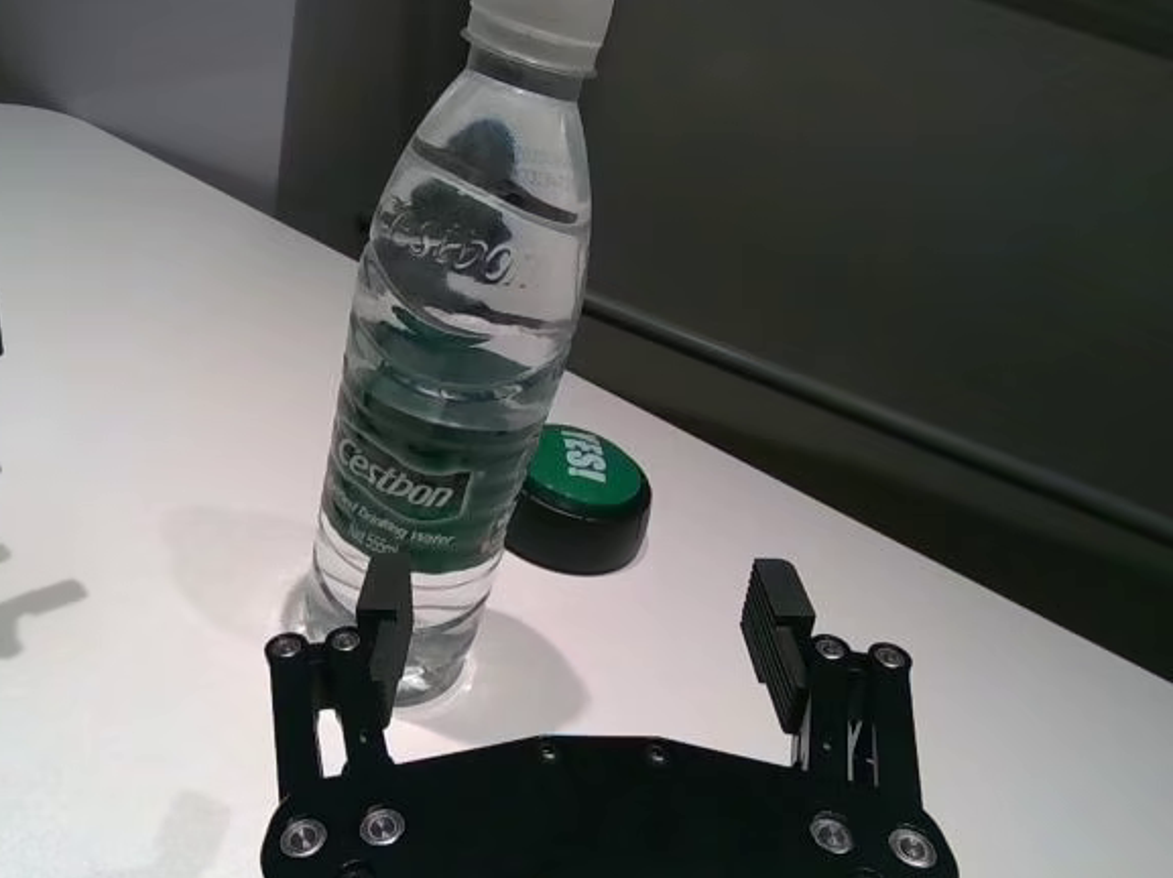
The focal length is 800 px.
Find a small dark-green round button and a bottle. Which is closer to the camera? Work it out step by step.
Small dark-green round button: pixel (578, 521), depth: about 36.4 cm
Bottle: pixel (470, 283), depth: about 19.6 cm
Comparison: 19.6 < 36.4
Answer: bottle
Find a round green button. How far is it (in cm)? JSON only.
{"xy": [584, 470], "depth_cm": 37.6}
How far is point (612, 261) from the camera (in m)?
1.00
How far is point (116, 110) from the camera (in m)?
0.67
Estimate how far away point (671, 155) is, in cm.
91.6
